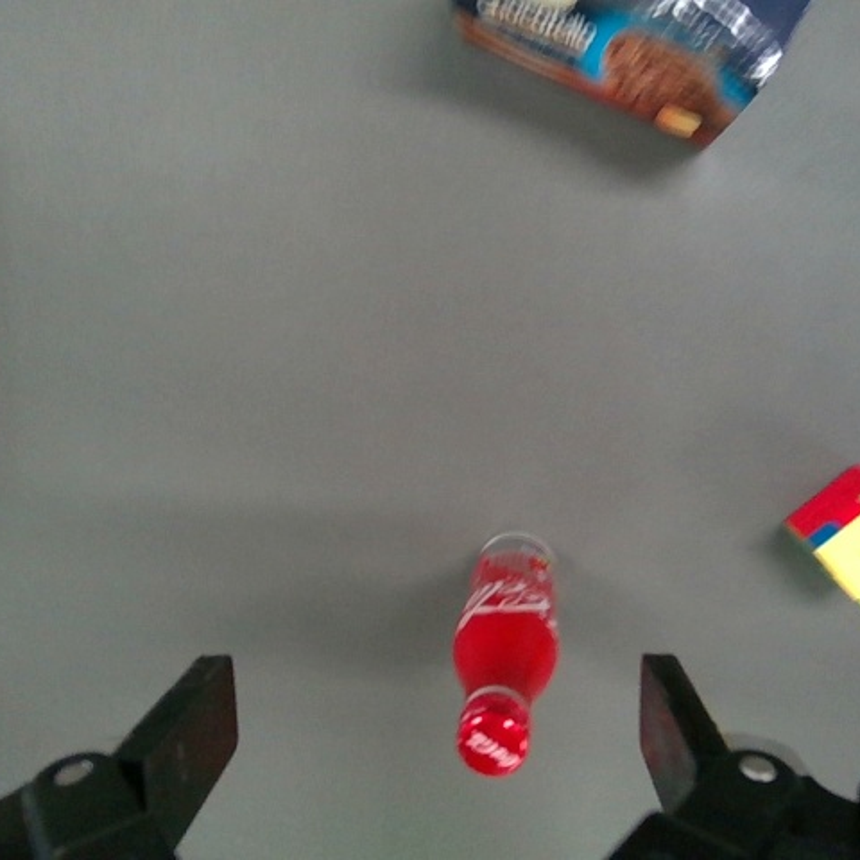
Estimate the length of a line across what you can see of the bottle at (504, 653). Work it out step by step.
Actual size ~ 5.1 cm
Opposite edges: (454, 653), (558, 653)
Size in pixels = 558 - 454 = 104 px
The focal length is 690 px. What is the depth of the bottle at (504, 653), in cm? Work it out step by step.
Distance from the camera = focal length * actual size / size in pixels = 690 * 5.1 / 104 = 33.8 cm
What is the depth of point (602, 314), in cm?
41.7
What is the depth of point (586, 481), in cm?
43.3
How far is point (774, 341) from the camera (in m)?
0.41
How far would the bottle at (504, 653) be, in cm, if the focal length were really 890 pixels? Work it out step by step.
Distance from the camera = focal length * actual size / size in pixels = 890 * 5.1 / 104 = 43.6 cm
